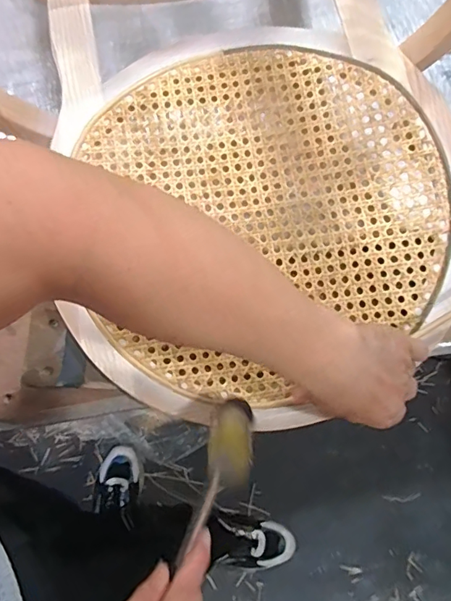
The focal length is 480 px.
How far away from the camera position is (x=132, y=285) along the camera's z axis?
241mm

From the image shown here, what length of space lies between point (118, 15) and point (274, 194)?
0.404 m

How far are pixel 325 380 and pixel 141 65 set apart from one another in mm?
410

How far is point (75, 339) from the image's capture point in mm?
484

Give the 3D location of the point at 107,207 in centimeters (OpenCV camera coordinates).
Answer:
(-5.6, -4.5, 22.5)

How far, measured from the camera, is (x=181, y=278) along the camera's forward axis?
249 mm

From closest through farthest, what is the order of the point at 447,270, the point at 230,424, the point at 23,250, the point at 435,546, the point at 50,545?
the point at 23,250
the point at 230,424
the point at 447,270
the point at 50,545
the point at 435,546

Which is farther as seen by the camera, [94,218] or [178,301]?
[178,301]

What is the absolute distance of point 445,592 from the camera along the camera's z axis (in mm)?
1161

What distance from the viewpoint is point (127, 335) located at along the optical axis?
49.3 cm

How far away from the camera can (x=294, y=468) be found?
50.80 inches

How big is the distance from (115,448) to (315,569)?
1.857ft

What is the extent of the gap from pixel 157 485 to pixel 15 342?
807 millimetres

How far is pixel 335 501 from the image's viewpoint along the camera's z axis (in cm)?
123.9

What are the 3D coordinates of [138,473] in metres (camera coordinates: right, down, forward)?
(-0.216, 0.430, 1.234)

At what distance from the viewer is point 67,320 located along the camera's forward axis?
48.3 centimetres

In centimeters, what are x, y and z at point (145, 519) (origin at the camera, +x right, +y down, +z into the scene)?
(-18.3, 50.4, 114.4)

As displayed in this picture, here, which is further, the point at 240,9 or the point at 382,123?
the point at 240,9

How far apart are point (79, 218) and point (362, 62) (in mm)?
429

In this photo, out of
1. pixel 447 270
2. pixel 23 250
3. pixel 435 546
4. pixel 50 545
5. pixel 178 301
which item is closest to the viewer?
pixel 23 250

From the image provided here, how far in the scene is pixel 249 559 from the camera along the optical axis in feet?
3.754

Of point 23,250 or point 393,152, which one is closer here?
point 23,250

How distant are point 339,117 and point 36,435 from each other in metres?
1.119
